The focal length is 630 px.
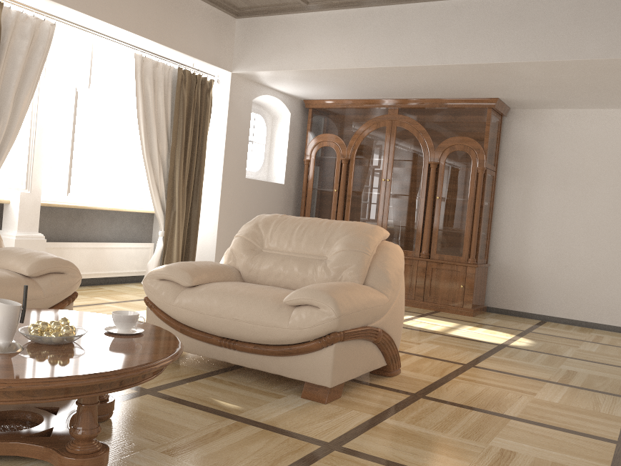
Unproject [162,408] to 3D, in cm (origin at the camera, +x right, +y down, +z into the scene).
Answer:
(-66, 78, 281)

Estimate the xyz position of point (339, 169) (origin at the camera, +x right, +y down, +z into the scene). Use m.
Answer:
(0.34, -0.75, 7.53)

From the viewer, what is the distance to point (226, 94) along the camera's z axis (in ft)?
21.6

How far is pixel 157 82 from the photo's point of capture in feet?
19.4

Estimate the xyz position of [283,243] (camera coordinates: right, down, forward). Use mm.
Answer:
(-169, 64, 3947)

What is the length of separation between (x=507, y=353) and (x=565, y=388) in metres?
0.95

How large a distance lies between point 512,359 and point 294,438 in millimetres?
2537

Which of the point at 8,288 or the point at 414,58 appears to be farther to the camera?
the point at 414,58

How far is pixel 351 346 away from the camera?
10.7 feet

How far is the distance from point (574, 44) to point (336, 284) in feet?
10.00

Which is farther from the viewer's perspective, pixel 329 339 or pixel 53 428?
pixel 329 339

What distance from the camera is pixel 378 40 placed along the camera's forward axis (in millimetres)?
5748

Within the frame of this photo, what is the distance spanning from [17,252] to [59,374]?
6.41ft

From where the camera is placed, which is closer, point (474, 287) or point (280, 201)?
point (474, 287)

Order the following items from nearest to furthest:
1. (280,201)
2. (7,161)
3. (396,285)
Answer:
1. (396,285)
2. (7,161)
3. (280,201)

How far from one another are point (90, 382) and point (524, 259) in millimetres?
5977

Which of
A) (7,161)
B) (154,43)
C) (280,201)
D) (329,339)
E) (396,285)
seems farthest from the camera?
(280,201)

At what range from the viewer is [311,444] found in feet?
8.33

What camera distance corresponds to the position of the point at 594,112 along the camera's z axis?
6.69 metres

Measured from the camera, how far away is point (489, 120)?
21.9 ft

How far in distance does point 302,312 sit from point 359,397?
0.55 meters

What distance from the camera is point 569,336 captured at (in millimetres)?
5931

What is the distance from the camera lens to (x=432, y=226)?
7018mm
